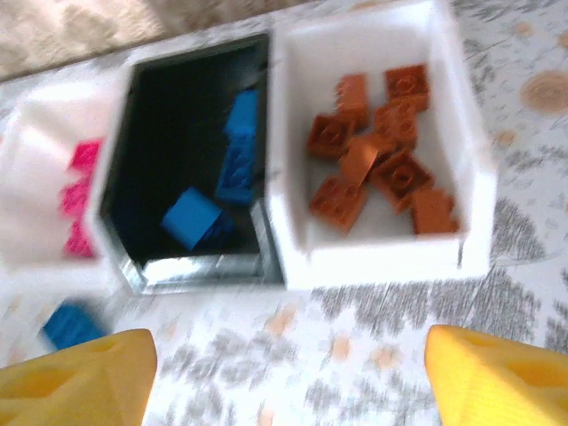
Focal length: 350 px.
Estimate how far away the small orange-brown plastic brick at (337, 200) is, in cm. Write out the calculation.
True size ≈ 3.4 cm
Opposite edges: (318, 190), (359, 213)
Apparent size = √((359 - 318)² + (213 - 190)²) = 47 px
Distance = focal length · true size / apparent size = 350 · 3.4 / 47 = 25.3 cm
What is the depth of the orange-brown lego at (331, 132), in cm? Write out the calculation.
True size ≈ 3.4 cm
Opposite edges: (323, 157), (337, 115)
Apparent size = √((337 - 323)² + (157 - 115)²) = 44 px
Distance = focal length · true size / apparent size = 350 · 3.4 / 44 = 27.0 cm
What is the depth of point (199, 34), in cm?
40.4
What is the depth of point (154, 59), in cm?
28.1
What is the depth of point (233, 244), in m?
0.279
